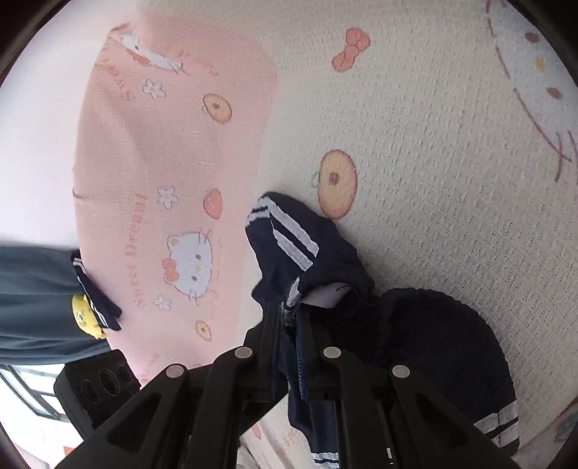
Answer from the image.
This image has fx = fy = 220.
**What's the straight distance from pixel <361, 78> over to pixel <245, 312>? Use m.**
0.397 meters or so.

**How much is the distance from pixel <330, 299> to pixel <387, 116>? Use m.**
Around 0.156 meters, point to point.

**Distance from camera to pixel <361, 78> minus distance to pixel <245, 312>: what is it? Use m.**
Estimated -0.233 meters.

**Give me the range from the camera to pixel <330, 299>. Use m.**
About 0.123 meters.

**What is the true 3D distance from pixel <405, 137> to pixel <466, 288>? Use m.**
About 0.119 meters apart.

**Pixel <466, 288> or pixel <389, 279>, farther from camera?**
Pixel <389, 279>, by depth.

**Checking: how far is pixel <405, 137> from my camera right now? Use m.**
0.140 meters, roughly.

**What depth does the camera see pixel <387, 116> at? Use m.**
About 0.149 meters.

